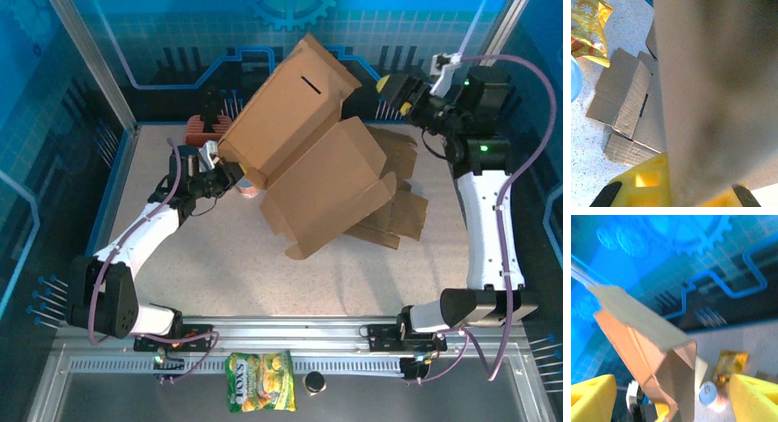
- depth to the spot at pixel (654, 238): 51.6 centimeters
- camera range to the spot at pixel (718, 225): 41.9 centimeters
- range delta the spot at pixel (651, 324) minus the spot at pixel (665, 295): -57.8 centimeters
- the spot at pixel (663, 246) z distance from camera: 53.3 centimeters
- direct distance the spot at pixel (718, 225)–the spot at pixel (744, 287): 22.0 centimeters
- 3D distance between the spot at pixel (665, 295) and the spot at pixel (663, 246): 25.2 centimeters
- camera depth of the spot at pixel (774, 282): 49.7 centimeters
